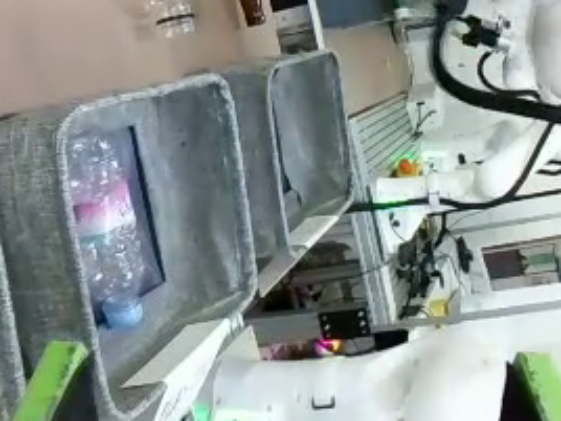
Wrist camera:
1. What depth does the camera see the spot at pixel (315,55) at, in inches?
The spot at pixel (315,55) is at a depth of 42.6 inches.
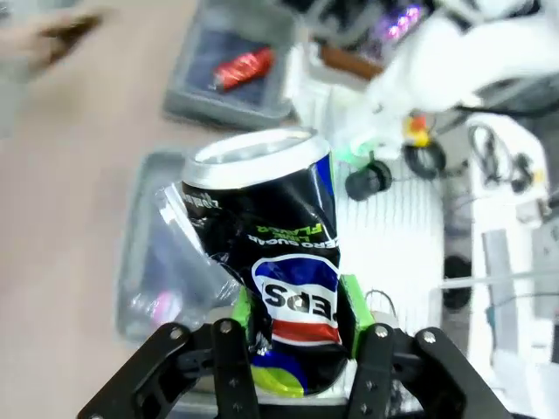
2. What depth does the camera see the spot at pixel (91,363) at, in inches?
The spot at pixel (91,363) is at a depth of 16.2 inches.
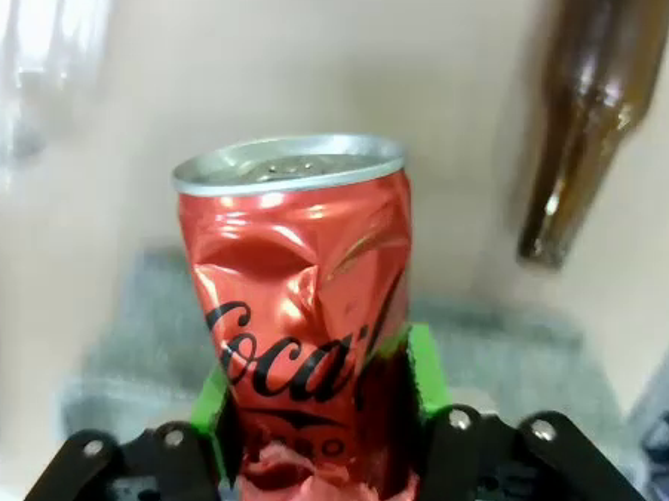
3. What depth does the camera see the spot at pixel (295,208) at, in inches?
The spot at pixel (295,208) is at a depth of 4.1 inches.
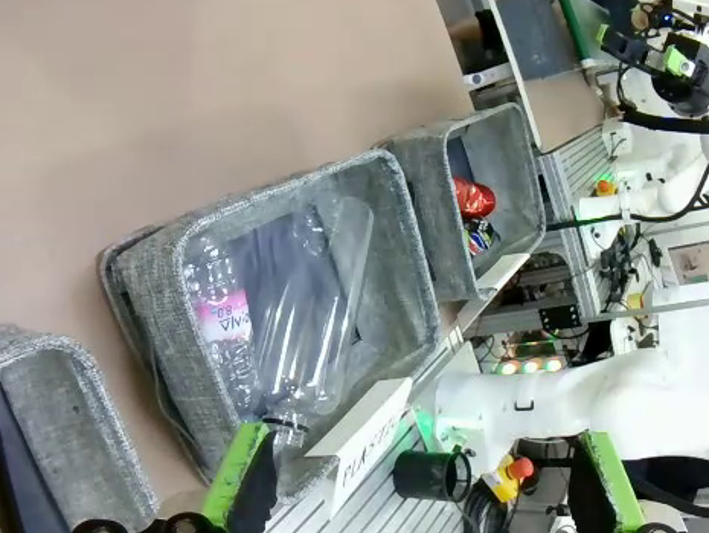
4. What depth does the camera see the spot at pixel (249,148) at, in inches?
The spot at pixel (249,148) is at a depth of 21.2 inches.
